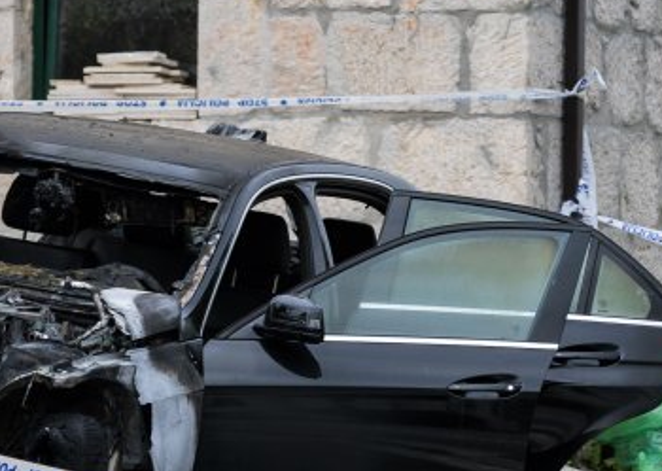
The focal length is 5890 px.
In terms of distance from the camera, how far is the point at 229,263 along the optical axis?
22.4 meters

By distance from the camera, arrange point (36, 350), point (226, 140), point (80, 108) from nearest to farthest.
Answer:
point (36, 350)
point (226, 140)
point (80, 108)

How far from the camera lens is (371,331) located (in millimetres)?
21662

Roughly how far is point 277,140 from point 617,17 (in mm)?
1984

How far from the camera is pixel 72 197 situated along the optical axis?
22.4 metres

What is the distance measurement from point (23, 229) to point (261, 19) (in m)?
9.03

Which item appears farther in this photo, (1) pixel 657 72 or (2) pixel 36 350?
(1) pixel 657 72

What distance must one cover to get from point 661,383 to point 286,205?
68.5 inches

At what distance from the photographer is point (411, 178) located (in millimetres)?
30943

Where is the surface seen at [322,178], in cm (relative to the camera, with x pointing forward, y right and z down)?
(2290, -3, -22)

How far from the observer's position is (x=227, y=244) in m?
21.6

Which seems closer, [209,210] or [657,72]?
[209,210]

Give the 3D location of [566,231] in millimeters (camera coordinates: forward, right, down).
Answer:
(22448, 896, -14)

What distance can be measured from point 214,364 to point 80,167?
62.9 inches

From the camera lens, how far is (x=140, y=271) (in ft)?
71.0

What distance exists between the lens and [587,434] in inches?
864

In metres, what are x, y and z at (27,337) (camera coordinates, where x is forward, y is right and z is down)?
(20.54, -1.06, 0.36)

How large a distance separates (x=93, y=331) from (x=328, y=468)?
1.13 meters

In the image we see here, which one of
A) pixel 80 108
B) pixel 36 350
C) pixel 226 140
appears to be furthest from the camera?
pixel 80 108

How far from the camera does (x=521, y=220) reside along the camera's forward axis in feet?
73.6

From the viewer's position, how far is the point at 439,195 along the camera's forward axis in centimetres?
2261

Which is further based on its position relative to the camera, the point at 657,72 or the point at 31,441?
the point at 657,72

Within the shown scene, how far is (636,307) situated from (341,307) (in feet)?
4.48
